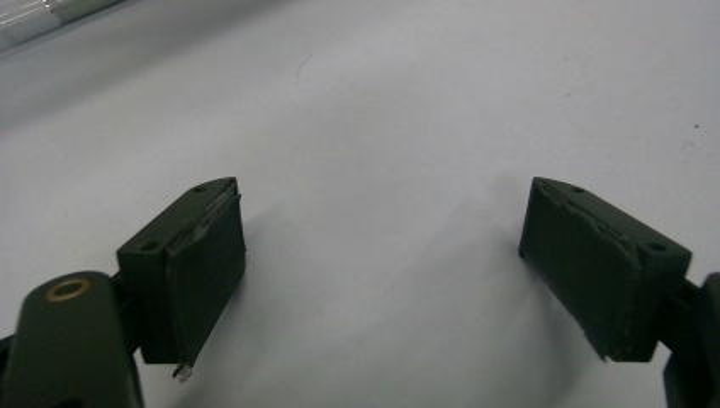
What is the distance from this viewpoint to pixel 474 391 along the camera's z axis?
89 mm

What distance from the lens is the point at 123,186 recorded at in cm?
11.2

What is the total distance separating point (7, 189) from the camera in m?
0.11

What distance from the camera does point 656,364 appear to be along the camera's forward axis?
0.280ft

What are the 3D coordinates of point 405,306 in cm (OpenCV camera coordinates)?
(1.2, 2.7, 9.7)

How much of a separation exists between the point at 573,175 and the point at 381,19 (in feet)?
0.30

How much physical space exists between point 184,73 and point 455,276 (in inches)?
4.54

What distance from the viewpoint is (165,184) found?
0.11 meters

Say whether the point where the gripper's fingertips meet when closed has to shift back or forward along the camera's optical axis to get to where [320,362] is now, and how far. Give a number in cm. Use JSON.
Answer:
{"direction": "back", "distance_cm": 2.0}

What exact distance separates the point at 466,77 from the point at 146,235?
0.11 m

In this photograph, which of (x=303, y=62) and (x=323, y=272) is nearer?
(x=323, y=272)

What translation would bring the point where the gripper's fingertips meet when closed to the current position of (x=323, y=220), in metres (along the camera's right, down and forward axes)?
(-0.021, 0.003, -0.004)

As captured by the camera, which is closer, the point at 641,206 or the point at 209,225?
the point at 209,225

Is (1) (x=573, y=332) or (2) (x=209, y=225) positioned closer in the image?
(2) (x=209, y=225)

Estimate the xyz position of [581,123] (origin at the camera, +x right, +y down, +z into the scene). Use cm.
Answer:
(7.5, -2.7, 12.4)

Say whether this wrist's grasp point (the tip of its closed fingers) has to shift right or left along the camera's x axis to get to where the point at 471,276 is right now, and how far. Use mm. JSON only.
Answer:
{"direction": "right", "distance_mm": 21}

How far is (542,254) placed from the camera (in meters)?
0.08

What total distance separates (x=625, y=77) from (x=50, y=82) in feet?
0.68

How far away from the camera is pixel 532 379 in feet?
0.29

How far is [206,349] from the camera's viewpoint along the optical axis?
0.301ft

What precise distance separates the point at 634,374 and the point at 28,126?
0.624 feet

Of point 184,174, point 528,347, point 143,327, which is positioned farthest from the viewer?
point 184,174

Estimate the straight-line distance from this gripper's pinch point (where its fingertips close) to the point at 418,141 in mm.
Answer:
26

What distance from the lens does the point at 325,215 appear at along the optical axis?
0.356ft

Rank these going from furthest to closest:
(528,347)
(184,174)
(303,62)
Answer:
(303,62)
(184,174)
(528,347)

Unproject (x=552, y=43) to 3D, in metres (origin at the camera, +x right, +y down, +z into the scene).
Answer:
(0.074, -0.062, 0.140)

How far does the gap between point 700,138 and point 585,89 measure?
0.129 feet
